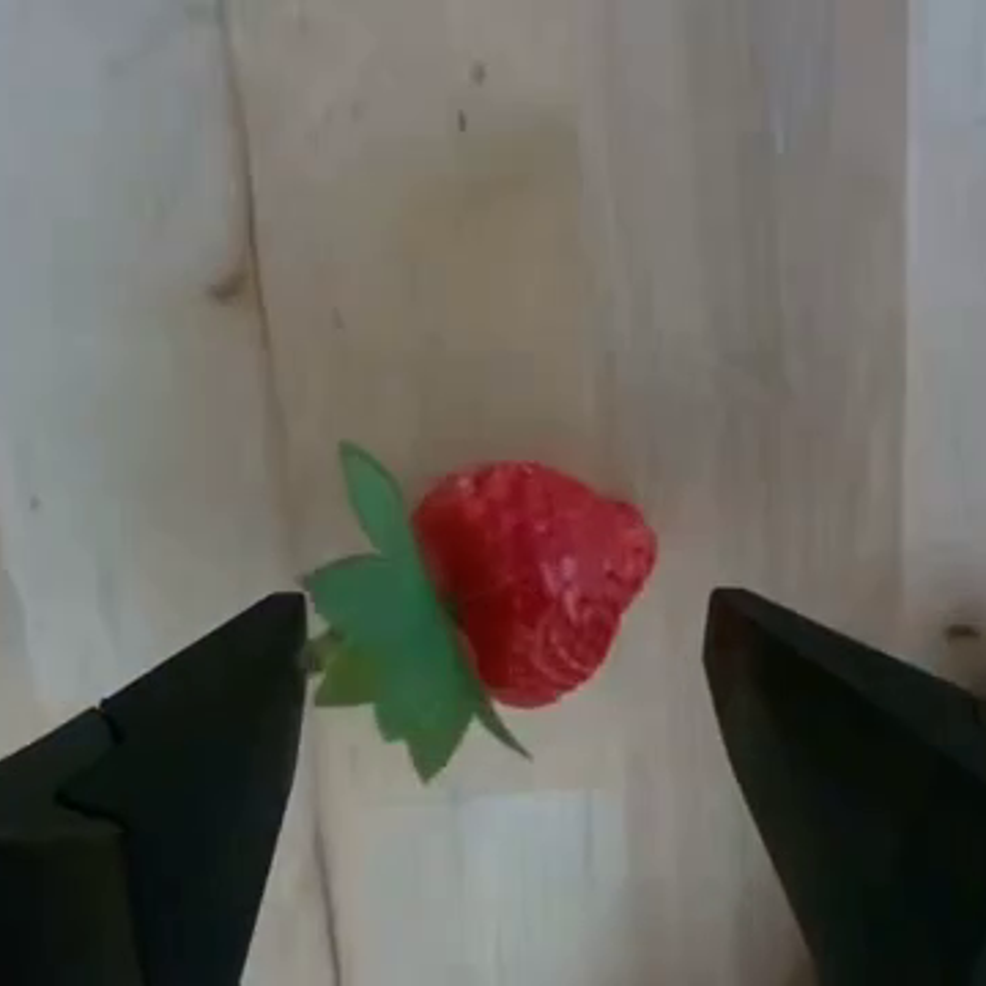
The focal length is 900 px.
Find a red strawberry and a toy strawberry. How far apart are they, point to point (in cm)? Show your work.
Red strawberry: pixel (535, 546), depth ≈ 10.9 cm
Toy strawberry: pixel (475, 612), depth ≈ 11.1 cm
Difference in the image plane ≈ 1.1 cm
Depth difference = 11.1 − 10.9 = 0.2 cm
Total distance = √(difference in the image plane² + depth difference²) = √(1.1² + 0.2²) = 1.1 cm
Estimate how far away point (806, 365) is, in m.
0.125
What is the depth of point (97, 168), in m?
0.120
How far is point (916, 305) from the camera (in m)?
0.123
